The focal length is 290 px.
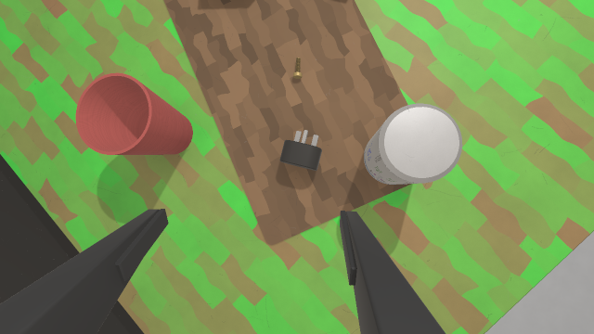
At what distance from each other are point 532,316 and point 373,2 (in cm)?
122.9

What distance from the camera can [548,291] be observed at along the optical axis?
1.015m

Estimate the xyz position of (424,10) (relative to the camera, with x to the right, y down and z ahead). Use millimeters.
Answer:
(161, -197, 361)

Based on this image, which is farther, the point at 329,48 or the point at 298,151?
the point at 329,48

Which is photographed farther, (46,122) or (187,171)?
(46,122)

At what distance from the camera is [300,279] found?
35.7 centimetres

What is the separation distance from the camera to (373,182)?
352 mm

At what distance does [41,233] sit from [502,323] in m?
1.375

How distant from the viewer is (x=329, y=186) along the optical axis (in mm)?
359

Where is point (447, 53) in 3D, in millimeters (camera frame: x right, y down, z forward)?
(186, -140, 354)

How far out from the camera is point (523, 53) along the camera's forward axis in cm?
34.3

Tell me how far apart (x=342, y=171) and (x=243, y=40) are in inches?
8.67

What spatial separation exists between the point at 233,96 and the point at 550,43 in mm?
392

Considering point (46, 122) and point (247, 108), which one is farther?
point (46, 122)

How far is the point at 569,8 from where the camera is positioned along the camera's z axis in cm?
34.1

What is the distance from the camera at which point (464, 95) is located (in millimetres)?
348

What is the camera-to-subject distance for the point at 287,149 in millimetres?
331
